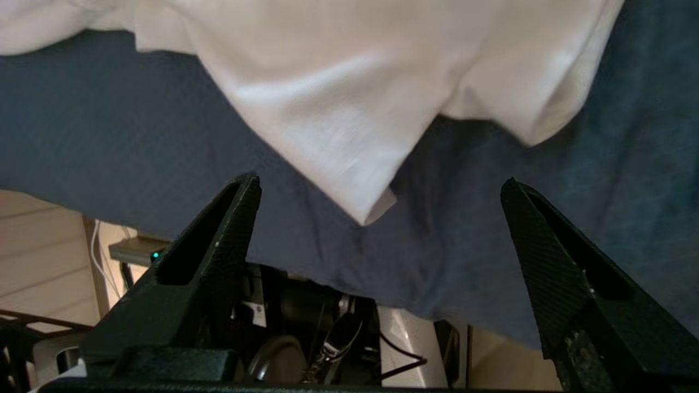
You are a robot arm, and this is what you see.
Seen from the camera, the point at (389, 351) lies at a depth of 57.2 centimetres.
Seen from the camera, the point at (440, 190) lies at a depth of 16.1 centimetres.
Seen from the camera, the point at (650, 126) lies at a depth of 11.7 centimetres.
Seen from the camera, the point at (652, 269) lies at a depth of 13.2 centimetres.
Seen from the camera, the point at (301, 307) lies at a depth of 71.8 centimetres.
